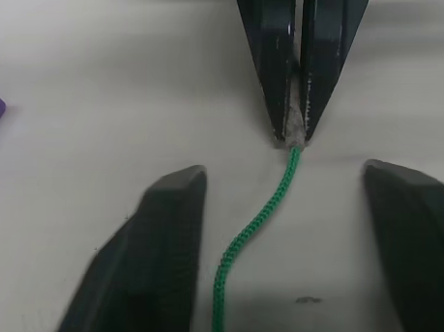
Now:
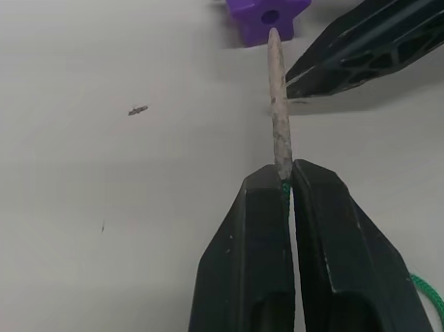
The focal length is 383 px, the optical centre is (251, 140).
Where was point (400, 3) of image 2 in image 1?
moved
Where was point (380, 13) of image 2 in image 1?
moved
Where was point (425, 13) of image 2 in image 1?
moved
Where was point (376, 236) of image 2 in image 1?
on the gripper
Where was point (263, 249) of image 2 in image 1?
on the gripper
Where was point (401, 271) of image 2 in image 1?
on the gripper
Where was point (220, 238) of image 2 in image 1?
on the gripper
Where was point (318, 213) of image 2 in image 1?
on the gripper
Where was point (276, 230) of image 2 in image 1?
on the gripper
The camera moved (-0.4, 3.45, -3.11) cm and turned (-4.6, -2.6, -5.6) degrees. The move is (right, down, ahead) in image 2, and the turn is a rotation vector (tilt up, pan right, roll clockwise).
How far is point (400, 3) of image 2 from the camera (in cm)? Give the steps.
Match in image 1: it moved, so can't triangulate
Depth by eye ≈ 11.2 cm
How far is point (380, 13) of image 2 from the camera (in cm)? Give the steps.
Match in image 1: it moved, so can't triangulate
Depth by eye ≈ 11.4 cm
